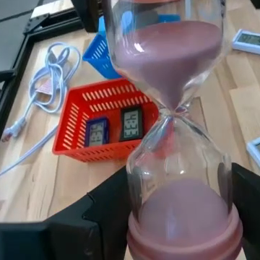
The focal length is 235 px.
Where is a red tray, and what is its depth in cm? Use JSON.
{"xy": [82, 123], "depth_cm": 36.5}
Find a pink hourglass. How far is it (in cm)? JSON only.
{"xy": [176, 123], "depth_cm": 7.5}
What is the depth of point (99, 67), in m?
0.392
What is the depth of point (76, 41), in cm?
52.3
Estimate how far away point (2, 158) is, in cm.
38.9
